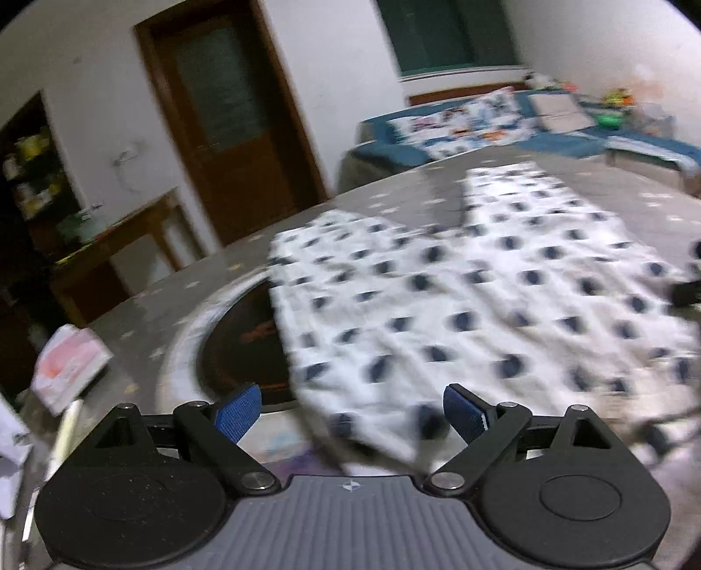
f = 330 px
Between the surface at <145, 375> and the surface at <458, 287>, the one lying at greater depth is the surface at <145, 375>.
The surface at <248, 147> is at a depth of 208 cm.
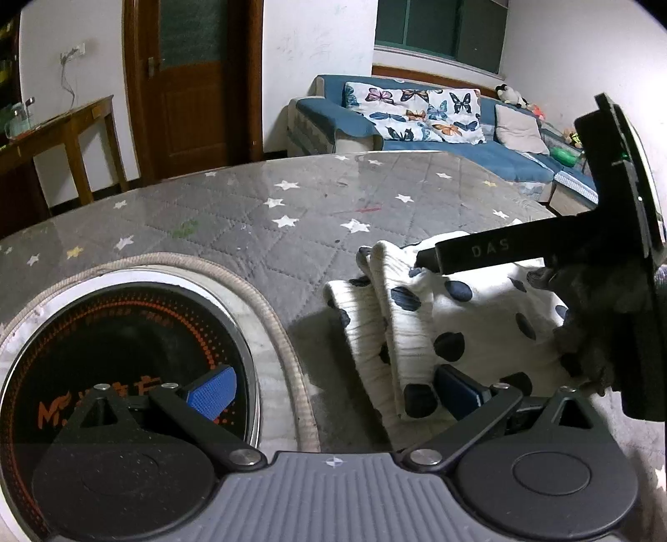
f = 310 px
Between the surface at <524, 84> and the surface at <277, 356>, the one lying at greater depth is the surface at <524, 84>.
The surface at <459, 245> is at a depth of 17 cm.
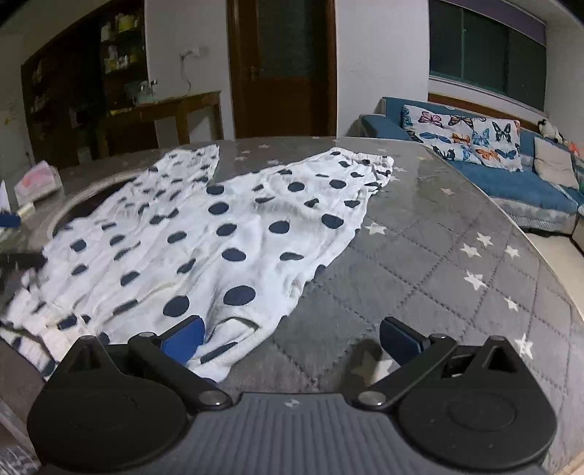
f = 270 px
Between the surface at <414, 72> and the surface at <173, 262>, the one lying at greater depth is the surface at <414, 72>.
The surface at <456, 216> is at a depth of 28 cm.
